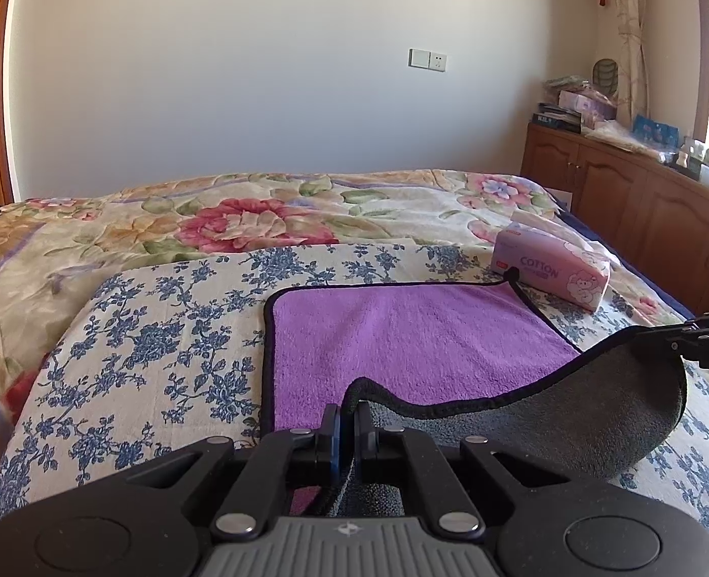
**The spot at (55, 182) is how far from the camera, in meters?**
About 1.243 m from the camera.

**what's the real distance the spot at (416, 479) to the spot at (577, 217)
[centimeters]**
Approximately 163.6 cm.

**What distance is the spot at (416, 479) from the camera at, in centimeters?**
Close to 7.2 cm.

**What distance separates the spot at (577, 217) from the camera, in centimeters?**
It's 137.5 cm away.

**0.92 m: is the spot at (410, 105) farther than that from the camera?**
yes

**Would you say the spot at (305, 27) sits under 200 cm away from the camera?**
yes

